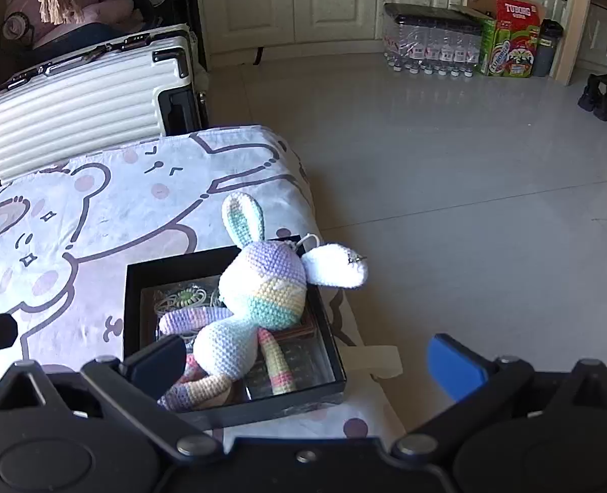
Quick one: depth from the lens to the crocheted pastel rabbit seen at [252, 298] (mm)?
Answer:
I'd estimate 332 millimetres.
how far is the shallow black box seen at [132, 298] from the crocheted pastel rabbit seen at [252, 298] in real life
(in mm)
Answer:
Roughly 145 millimetres in a straight line.
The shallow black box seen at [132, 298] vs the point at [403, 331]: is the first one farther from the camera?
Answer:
nope
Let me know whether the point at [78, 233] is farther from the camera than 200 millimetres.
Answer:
yep
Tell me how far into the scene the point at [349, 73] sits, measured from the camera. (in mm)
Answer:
The camera is 1282 millimetres from the point at [349, 73].
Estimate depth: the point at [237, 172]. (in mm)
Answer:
Depth: 594 millimetres.
